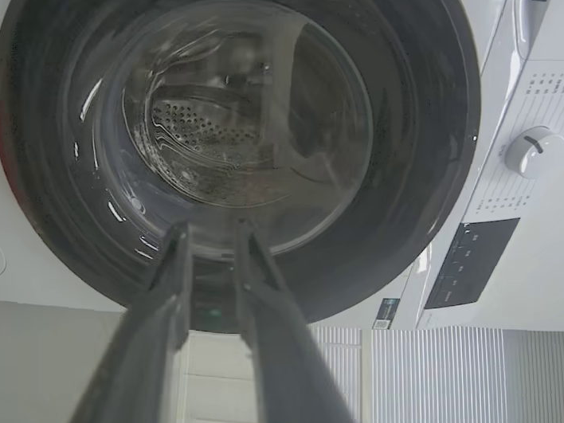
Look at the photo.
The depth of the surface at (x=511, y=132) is 18.7 in.
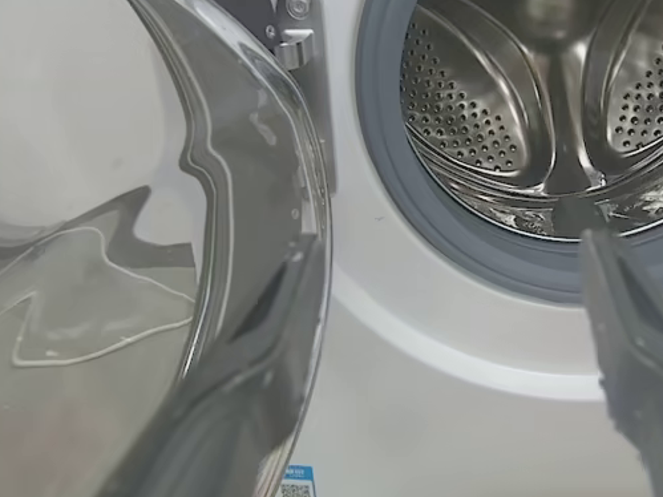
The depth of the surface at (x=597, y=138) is 31.4 in.
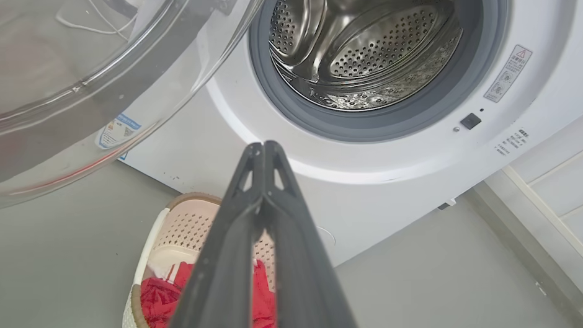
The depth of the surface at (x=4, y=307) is 15.9 in.
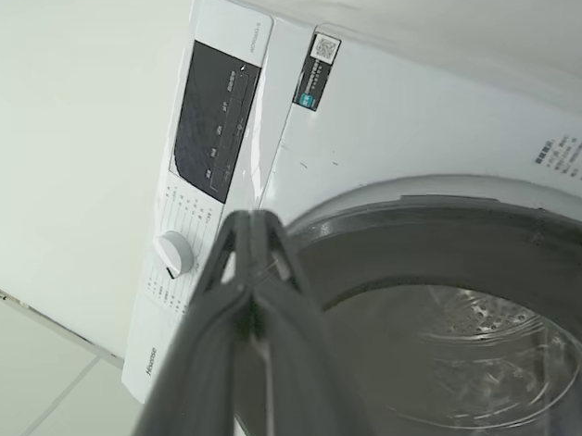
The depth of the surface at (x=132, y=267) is 59.5 in.
